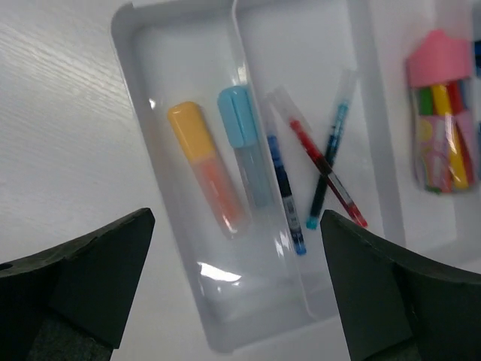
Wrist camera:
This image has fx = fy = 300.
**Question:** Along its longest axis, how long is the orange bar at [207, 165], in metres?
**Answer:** Roughly 0.116 metres at its longest.

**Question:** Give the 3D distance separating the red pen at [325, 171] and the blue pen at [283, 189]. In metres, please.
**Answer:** ~0.039 metres

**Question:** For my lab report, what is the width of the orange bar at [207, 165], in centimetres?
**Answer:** My estimate is 2.4 centimetres.

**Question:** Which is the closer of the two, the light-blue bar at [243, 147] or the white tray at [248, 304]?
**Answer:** Pretty sure it's the light-blue bar.

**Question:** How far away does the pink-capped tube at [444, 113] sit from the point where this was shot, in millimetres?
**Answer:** Maybe 231 millimetres.

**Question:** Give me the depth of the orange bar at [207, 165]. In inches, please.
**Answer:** Roughly 9.4 inches.

